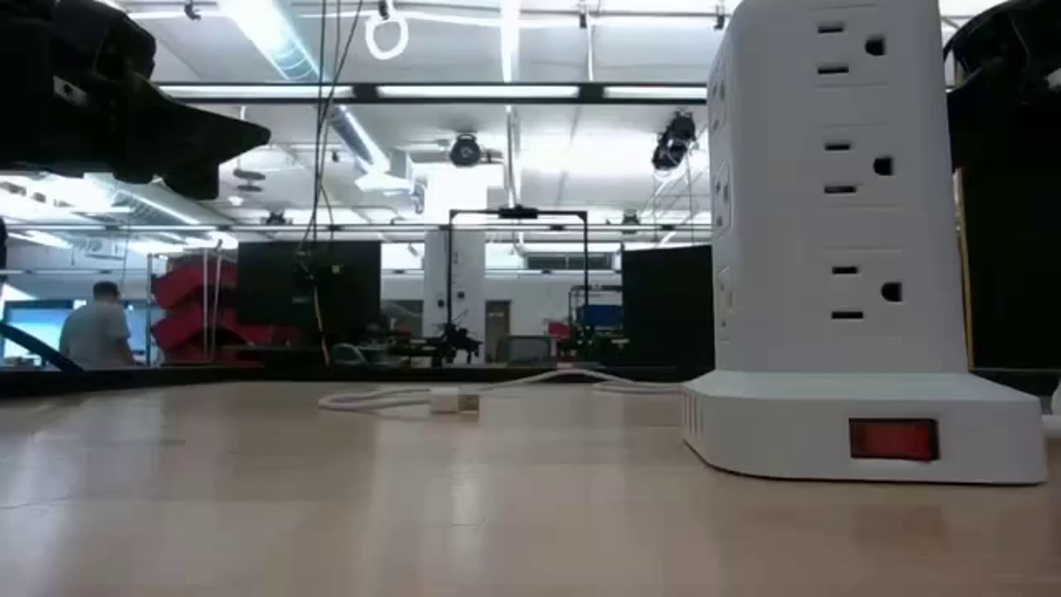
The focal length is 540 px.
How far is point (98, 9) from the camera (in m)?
0.353
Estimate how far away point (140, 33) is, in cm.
38.3
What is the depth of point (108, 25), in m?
0.353
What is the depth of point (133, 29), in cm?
37.6
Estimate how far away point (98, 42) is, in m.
0.352
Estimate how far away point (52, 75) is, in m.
0.290
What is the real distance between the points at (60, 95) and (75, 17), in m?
0.088
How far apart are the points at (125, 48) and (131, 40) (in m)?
0.008
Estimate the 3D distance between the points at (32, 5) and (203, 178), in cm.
14.9
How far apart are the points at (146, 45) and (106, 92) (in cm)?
7.6
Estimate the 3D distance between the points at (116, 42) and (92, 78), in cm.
3.7
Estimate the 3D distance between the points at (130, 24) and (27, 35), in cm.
10.2
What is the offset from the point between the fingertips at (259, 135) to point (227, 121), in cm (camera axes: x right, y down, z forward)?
-1.7, -0.6, -1.0
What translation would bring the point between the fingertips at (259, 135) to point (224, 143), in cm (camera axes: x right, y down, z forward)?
-1.8, 0.9, -1.1
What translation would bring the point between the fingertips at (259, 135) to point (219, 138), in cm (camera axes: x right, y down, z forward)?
-2.1, 0.6, -1.2
